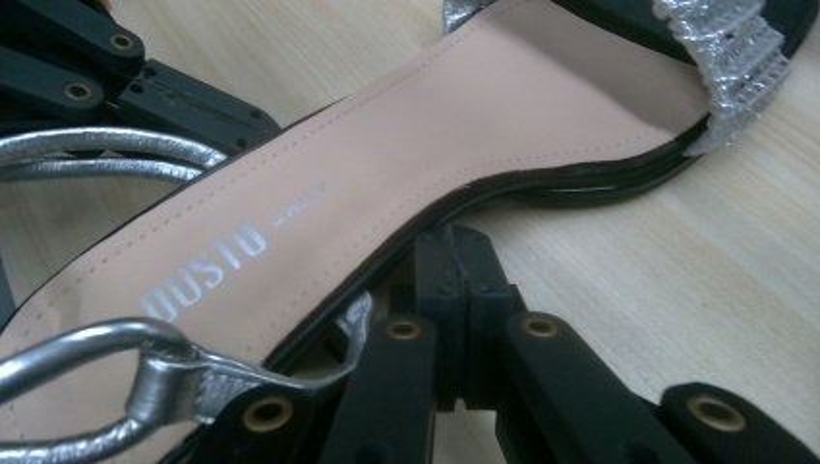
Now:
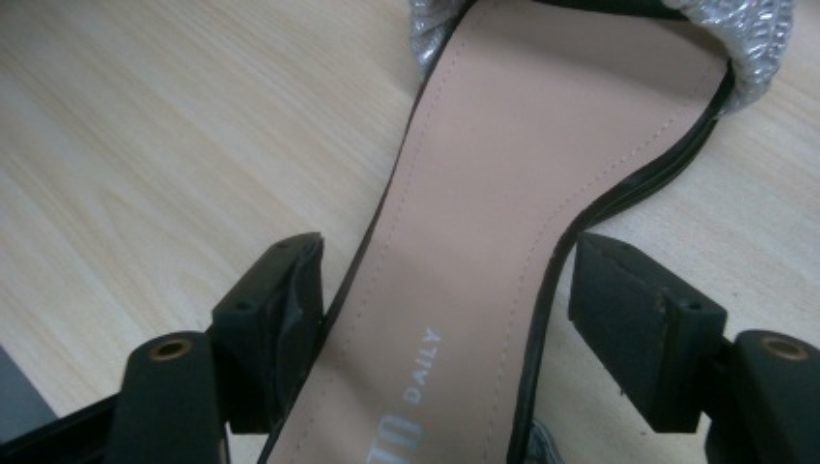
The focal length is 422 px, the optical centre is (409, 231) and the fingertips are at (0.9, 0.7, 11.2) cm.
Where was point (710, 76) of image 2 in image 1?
[689, 113]
